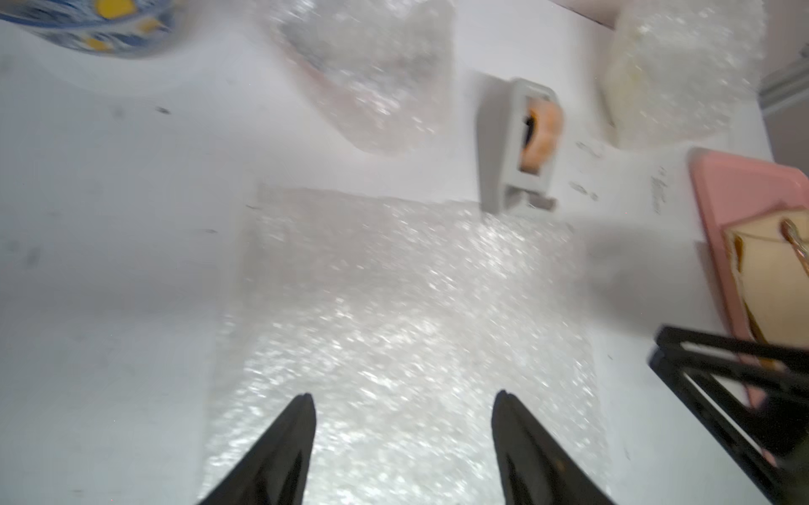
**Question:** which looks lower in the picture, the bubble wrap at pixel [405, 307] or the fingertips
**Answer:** the fingertips

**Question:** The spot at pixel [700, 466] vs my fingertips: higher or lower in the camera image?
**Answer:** lower

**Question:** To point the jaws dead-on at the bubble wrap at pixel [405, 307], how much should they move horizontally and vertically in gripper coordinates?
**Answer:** 2 millimeters right, 49 millimeters down

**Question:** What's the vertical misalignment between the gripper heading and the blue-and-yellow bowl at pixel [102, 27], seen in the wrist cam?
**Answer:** 123 millimeters up

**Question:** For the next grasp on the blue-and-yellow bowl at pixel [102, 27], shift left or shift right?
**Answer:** left

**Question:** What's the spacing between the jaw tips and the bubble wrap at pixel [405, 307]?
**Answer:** ~123 millimeters

